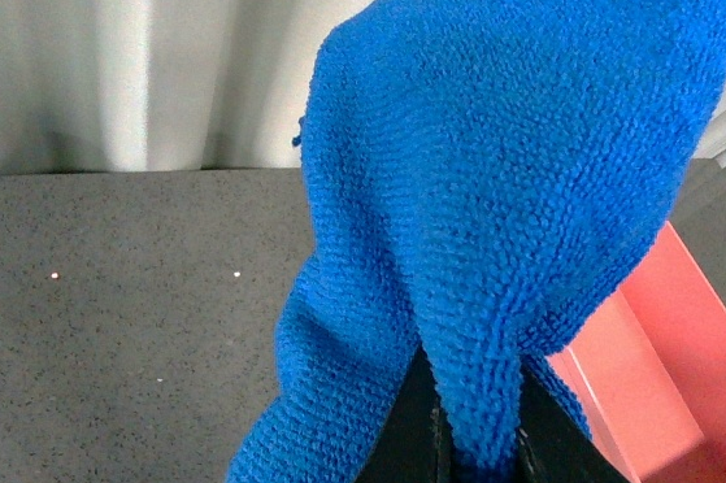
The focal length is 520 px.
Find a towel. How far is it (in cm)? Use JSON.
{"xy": [525, 179], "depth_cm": 8.6}
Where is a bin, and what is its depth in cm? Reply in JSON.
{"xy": [691, 399], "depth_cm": 58.0}
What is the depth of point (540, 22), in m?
0.117
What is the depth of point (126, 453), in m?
0.363
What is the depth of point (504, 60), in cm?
11.1
